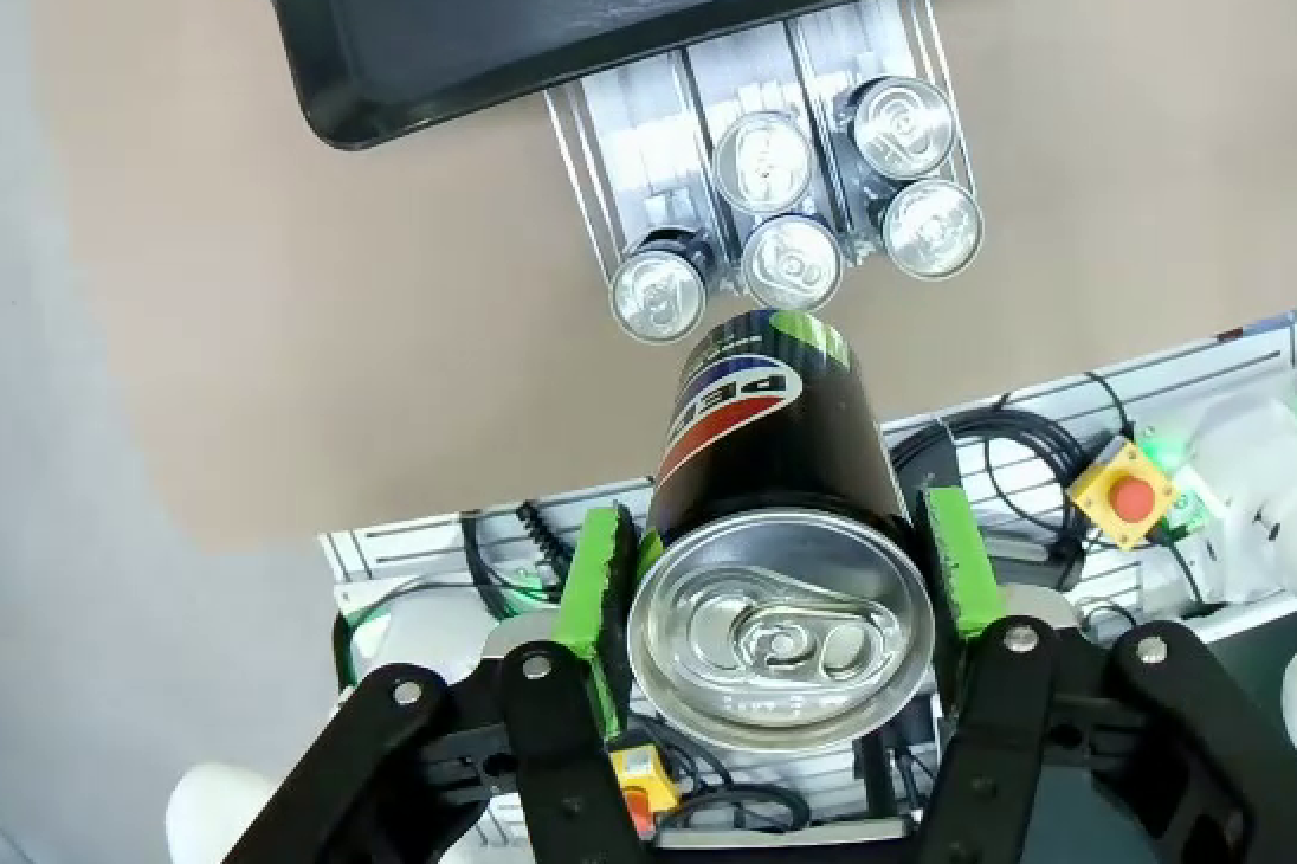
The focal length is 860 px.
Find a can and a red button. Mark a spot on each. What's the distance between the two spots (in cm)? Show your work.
Can: pixel (794, 259), depth ≈ 43.4 cm
Red button: pixel (1130, 500), depth ≈ 64.7 cm
Offset in the image plane ≈ 36.0 cm
Depth offset = 64.7 - 43.4 = 21.3 cm
Total distance = √(offset in the image plane² + depth offset²) = √(36.0² + 21.3²) = 41.8 cm
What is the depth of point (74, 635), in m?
1.846
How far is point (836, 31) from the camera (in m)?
0.533
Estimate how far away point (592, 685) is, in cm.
10.8
